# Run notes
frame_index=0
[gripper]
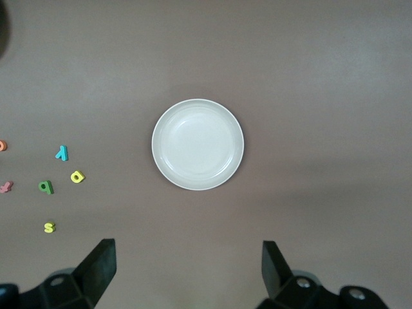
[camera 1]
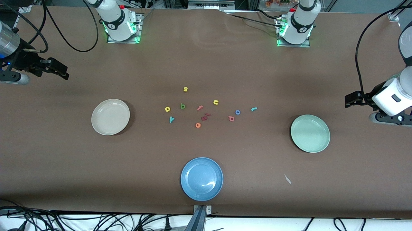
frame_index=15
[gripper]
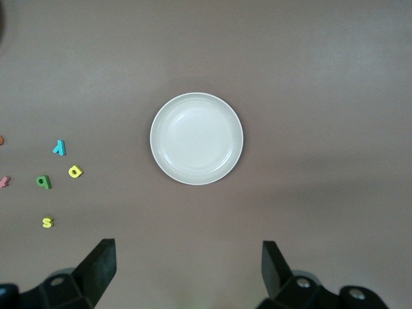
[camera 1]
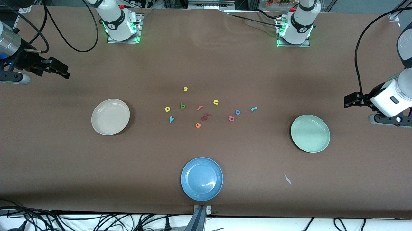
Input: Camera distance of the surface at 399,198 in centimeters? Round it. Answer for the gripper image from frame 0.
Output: Approx. 57 centimeters
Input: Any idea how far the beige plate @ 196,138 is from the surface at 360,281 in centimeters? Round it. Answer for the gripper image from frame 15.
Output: Approx. 54 centimeters
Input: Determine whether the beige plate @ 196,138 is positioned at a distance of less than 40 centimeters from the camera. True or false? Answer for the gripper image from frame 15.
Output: False
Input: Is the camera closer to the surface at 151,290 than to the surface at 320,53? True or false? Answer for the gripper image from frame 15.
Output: False
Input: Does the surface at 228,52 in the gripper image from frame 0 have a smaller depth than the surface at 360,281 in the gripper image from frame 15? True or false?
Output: True
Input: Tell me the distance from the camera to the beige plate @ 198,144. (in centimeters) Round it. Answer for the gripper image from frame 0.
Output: Approx. 56 centimeters
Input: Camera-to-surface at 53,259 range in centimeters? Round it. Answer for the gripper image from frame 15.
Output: Approx. 61 centimeters
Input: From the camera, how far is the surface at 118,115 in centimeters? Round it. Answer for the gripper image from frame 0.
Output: Approx. 55 centimeters
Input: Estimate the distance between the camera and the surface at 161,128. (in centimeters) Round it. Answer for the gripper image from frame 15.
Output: Approx. 54 centimeters
